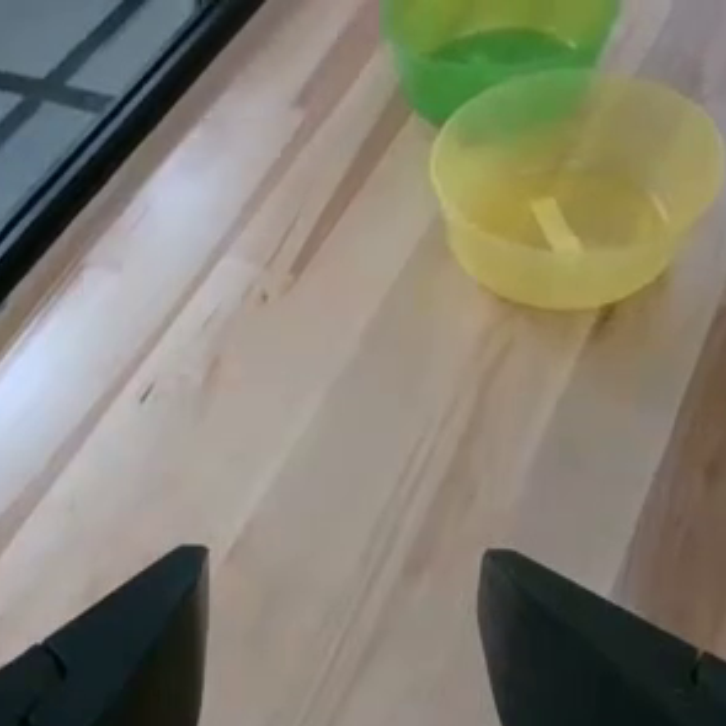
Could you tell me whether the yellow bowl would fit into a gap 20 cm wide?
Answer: Yes.
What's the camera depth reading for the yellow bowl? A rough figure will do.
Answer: 38 cm.
